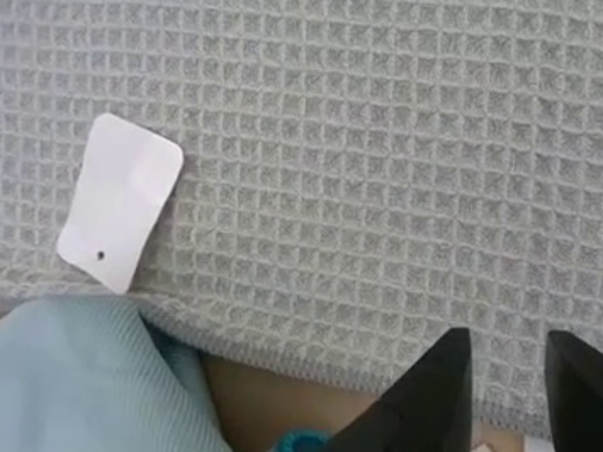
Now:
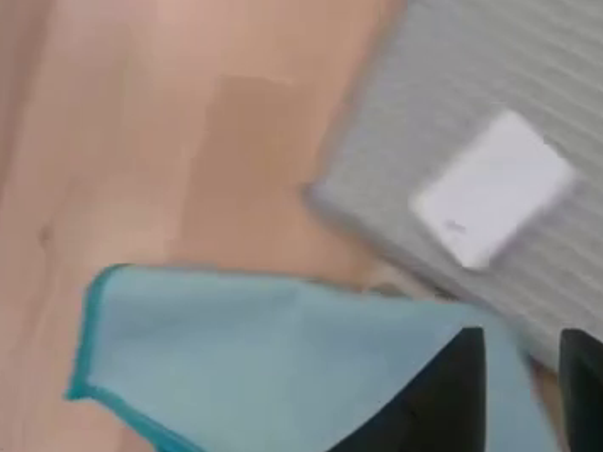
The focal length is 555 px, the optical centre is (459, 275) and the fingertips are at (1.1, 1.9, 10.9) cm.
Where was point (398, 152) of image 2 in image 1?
[23, 215]
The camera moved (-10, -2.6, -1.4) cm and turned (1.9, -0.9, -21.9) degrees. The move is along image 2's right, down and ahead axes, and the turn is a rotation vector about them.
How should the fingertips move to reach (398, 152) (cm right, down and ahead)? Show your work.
In image 1: (23, 215)
Lens distortion: small
With the camera's turn undone = (23, 215) rotated by (-1.9, 0.9, 21.9) degrees = (89, 80)
Shift in x = 89 − 398 = -309 px
Pixels from centre = 89 − 459 = -370 px
Depth = (focal length × move right − pixels from centre × move ahead) ÷ shift = (555 × (-10) − (-370) × (-1.4)) ÷ (-309) = (-5550 − 518) ÷ (-309) = -6068 ÷ (-309) = 19.6 cm
Right of the camera = (x − centre x) × depth ÷ focal length = (398 − 459) × 19.6 ÷ 555 = -2.2 cm
Down from the camera = (y − centre y) × depth ÷ focal length = (152 − 275) × 19.6 ÷ 555 = -4.3 cm
Offset = (right, down, depth) − fingertips = (-2.2, -4.3, 19.6) − (1.1, 1.9, 10.9) = (-3.3, -6.2, 8.7) cm
Would the fingertips close on that exact spot? no
